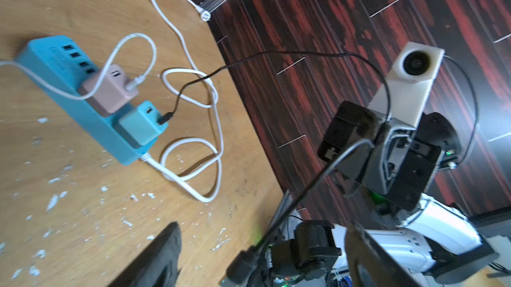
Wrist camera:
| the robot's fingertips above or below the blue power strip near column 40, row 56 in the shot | below |
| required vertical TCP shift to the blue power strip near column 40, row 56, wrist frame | 4.3 centimeters up |
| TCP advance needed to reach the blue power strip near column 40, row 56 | 15.3 centimeters |
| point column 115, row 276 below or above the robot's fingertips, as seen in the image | below |
